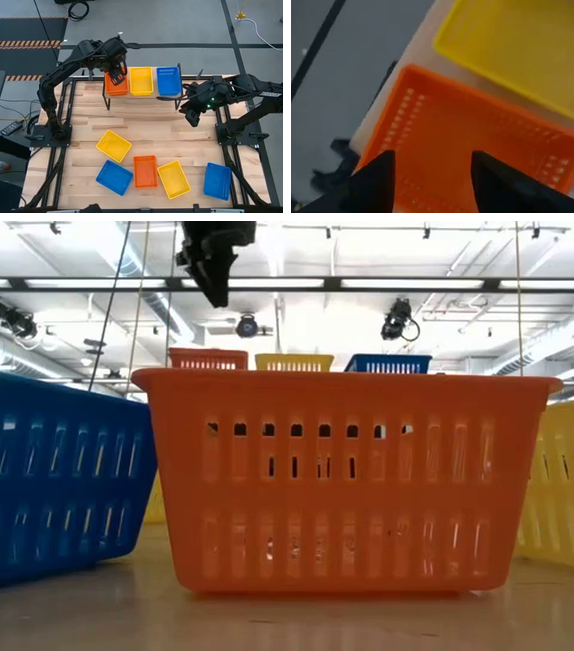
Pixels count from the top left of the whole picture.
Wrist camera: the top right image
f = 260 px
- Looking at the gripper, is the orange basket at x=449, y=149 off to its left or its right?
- Right.
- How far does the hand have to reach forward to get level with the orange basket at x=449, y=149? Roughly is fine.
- 14 cm.
